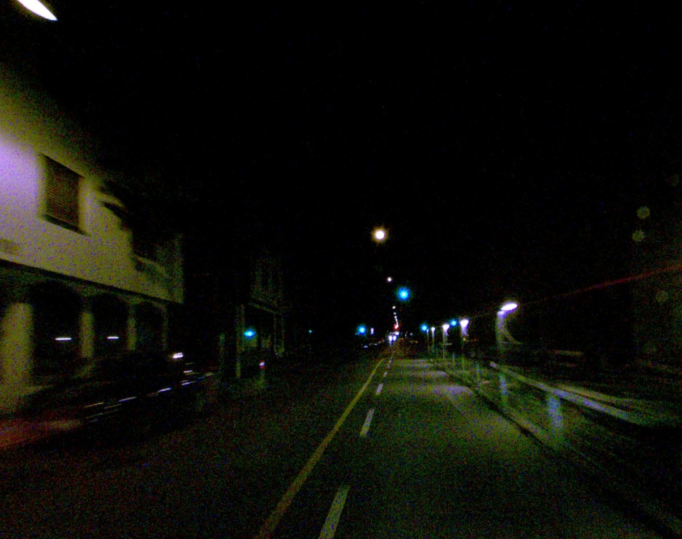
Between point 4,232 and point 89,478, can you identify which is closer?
point 89,478

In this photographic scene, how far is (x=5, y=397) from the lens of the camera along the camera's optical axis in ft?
40.2

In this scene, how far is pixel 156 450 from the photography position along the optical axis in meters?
8.08

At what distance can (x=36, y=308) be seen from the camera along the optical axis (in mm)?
13864

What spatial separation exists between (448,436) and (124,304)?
12291 mm

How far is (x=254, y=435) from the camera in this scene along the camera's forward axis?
28.9ft

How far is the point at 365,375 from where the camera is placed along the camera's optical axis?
22.2 metres

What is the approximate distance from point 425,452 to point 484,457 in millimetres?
788

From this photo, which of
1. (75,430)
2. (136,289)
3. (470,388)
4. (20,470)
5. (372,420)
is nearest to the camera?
(20,470)

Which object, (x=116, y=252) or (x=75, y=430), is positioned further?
(x=116, y=252)

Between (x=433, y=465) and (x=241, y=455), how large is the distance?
266 cm

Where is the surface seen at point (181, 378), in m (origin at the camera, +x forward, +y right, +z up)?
(10.89, -3.09, -2.14)

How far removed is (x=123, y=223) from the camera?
15.2 metres

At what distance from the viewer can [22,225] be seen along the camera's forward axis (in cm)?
1224

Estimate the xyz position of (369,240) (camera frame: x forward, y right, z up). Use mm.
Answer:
(46380, 2554, 2254)

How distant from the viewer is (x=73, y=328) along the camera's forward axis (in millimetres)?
14808

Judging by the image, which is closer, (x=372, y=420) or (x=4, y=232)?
(x=372, y=420)

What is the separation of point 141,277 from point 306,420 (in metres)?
9.18

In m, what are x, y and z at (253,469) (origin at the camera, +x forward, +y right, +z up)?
(6.42, -1.03, -2.36)

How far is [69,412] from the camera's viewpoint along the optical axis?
8.41 metres

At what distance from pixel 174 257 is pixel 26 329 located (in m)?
7.37

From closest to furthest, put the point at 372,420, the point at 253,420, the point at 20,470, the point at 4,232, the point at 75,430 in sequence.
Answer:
the point at 20,470
the point at 75,430
the point at 372,420
the point at 253,420
the point at 4,232

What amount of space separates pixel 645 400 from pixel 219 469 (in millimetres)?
6458
